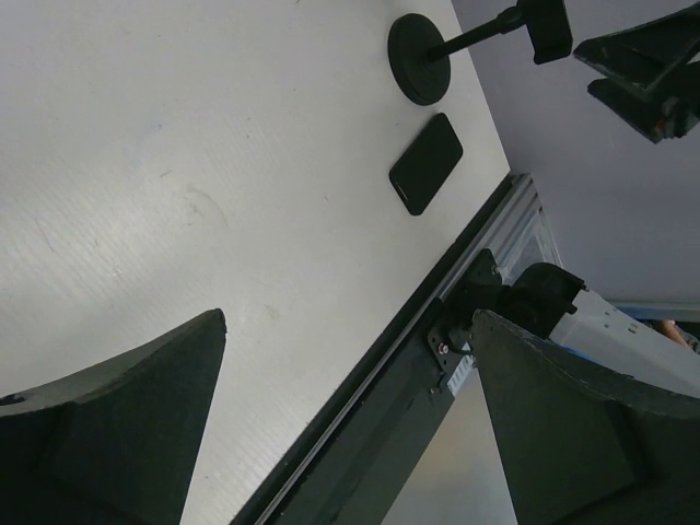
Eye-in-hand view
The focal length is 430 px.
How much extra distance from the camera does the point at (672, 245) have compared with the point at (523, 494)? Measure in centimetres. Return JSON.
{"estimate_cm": 59.4}
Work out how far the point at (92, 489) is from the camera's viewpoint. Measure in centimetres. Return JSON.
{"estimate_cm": 7.4}
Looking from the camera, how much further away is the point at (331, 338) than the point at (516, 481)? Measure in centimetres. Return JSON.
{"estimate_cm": 33.9}
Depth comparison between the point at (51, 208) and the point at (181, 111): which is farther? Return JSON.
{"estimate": "point at (181, 111)"}
